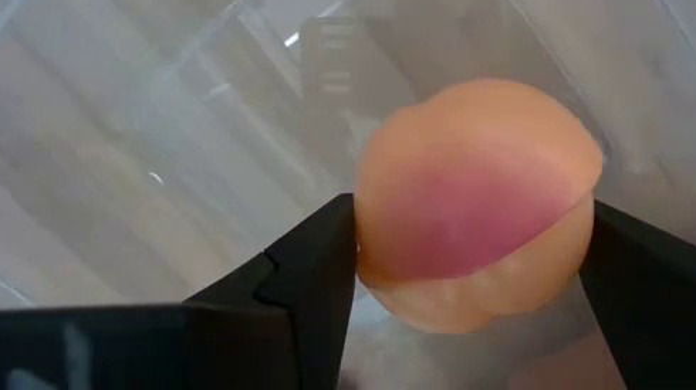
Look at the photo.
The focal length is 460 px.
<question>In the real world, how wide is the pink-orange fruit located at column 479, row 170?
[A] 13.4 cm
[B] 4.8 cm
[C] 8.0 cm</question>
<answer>[B]</answer>
